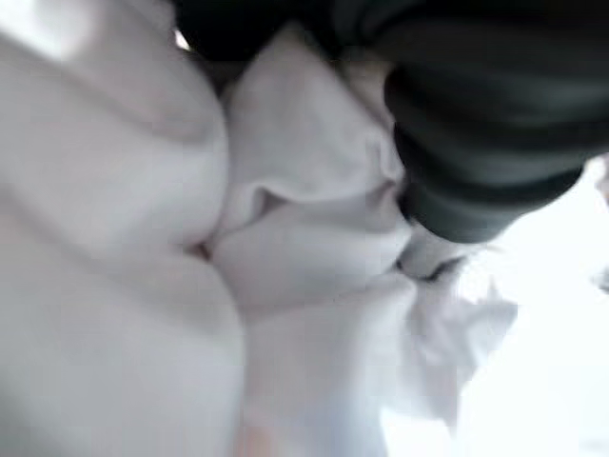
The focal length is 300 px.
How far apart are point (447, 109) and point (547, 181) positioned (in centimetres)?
3.4

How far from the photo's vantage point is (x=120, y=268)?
2.90 inches

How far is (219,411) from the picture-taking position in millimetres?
88

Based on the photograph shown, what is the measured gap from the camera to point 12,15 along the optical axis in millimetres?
78

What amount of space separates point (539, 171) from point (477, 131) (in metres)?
0.02

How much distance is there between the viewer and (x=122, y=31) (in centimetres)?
7.6

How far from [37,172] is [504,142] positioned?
10.7 cm

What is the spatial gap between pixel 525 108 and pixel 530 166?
13 mm

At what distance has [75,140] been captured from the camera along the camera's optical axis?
0.07 metres

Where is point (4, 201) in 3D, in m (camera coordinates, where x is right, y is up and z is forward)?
(-0.074, 0.011, 0.071)

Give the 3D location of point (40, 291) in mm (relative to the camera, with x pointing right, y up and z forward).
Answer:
(-56, -10, 61)

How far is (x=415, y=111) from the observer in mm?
75

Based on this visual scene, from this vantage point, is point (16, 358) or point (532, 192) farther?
point (532, 192)

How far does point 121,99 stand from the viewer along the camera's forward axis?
0.07 meters

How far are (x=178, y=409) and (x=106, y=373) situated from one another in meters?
0.02

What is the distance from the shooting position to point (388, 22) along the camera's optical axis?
0.212 ft

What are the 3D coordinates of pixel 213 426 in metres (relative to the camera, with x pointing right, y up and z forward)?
(-0.028, -0.052, 0.087)

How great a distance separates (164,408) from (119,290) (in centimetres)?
3.2

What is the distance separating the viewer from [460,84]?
6.3 centimetres
